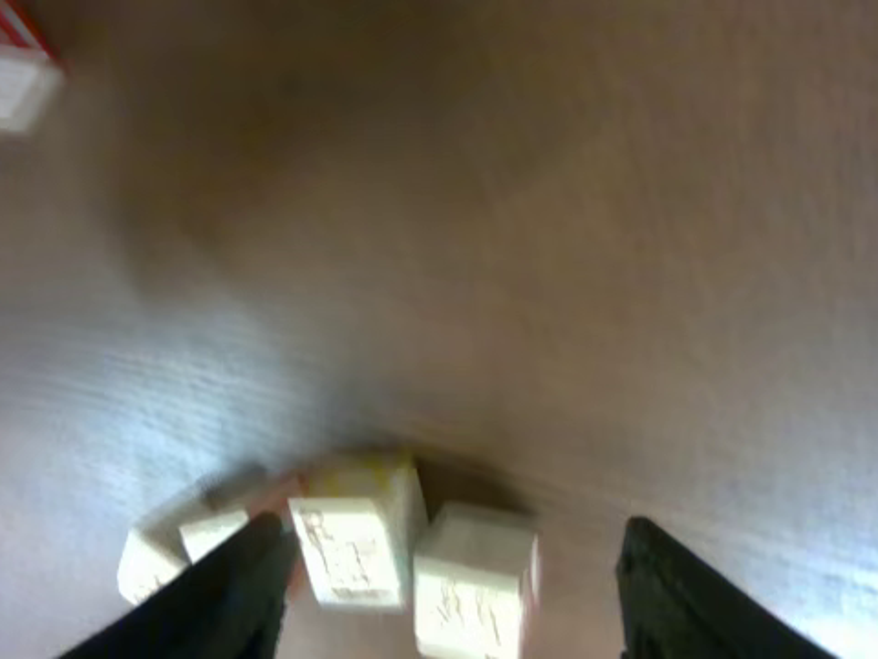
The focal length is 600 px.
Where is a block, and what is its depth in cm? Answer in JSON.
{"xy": [359, 515], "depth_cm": 16.5}
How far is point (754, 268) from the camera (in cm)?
14.6
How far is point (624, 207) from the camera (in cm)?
15.2
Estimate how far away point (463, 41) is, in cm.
15.5
